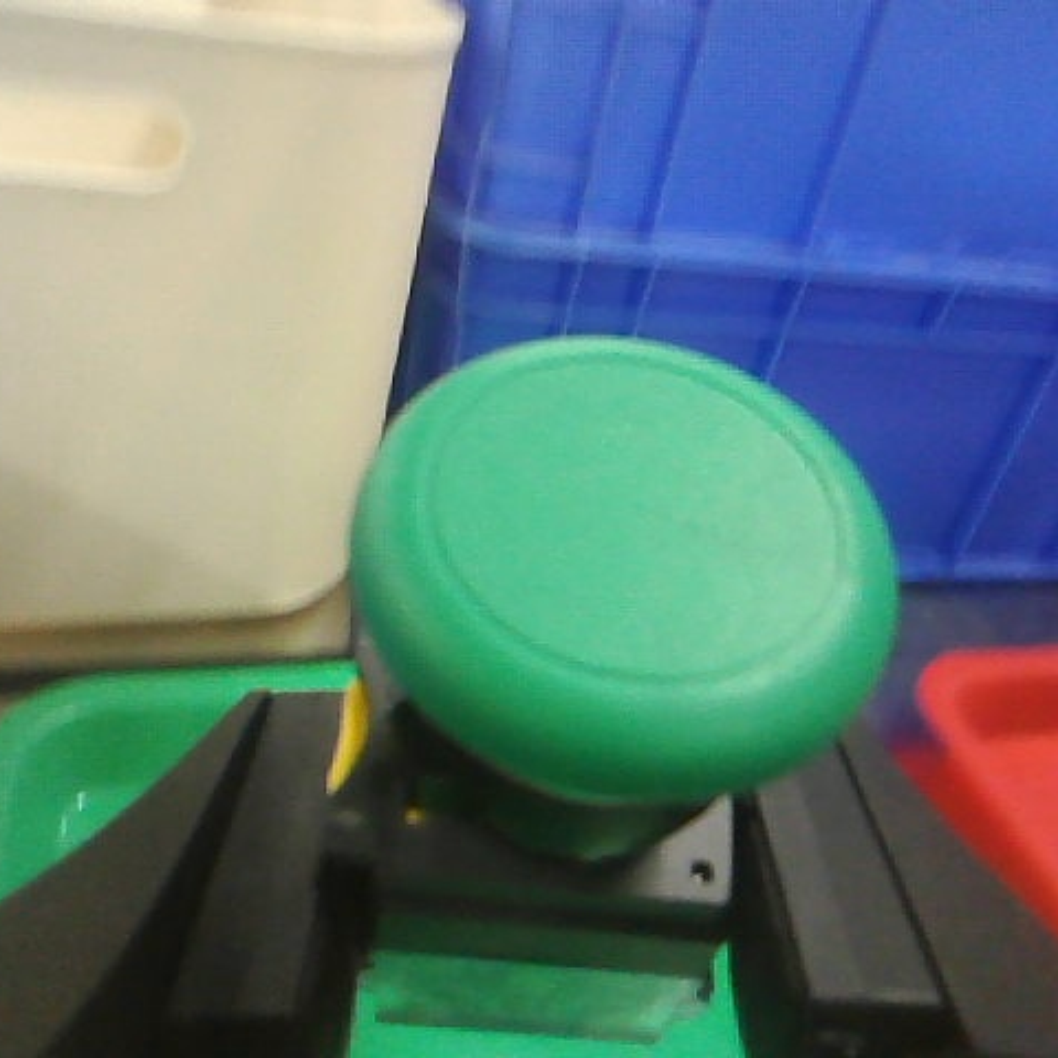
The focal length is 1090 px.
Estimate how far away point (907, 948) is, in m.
0.078
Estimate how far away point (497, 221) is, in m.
0.379
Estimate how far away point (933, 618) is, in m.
0.515
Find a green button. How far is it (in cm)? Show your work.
Pixel: (622, 567)
Edge pixels: (353, 570), (891, 570)
Apparent size = 891 − 353 = 538 px
Physical size ≈ 3.9 cm
Distance = focal length × physical size / apparent size = 1090 × 3.9 / 538 = 7.9 cm
